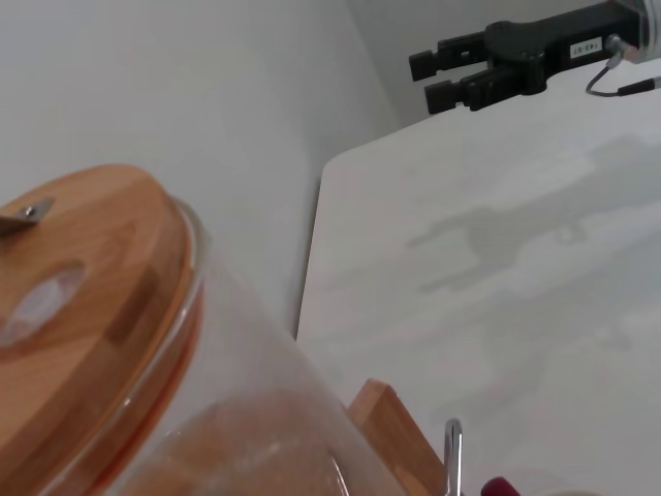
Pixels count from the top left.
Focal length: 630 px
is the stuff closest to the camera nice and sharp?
no, it's a bit blurry

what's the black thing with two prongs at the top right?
it's a robot gripper with two fingers.

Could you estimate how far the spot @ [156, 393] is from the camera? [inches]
The camera's distance to the spot @ [156, 393] comes out to 6.0 inches.

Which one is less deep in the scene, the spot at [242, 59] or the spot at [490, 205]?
Comparing the spot at [242, 59] and the spot at [490, 205], the smaller distance from the camera belongs to the spot at [490, 205].

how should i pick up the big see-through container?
gently, gripping the sides, not the lid

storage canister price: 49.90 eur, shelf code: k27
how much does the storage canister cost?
49.90 eur

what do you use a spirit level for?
it's for checking whether a surface is level or plumb.

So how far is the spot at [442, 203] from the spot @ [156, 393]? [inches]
A string stretched from the spot at [442, 203] to the spot @ [156, 393] would measure 18.6 inches.

